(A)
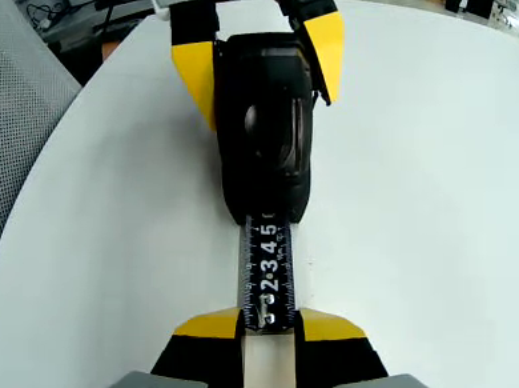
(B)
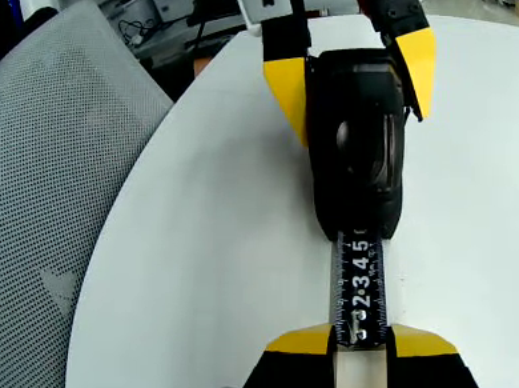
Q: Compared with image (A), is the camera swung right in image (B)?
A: No
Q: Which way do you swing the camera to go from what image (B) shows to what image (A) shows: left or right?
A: Right
